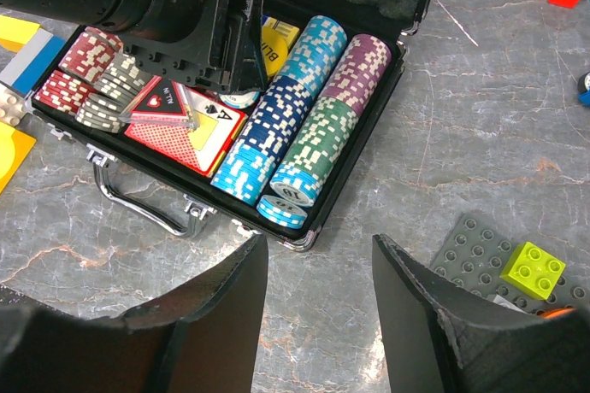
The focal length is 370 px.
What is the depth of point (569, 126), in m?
0.33
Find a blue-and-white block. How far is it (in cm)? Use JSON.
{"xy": [26, 67], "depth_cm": 34.6}
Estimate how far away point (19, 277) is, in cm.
32.8
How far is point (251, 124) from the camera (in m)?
0.30
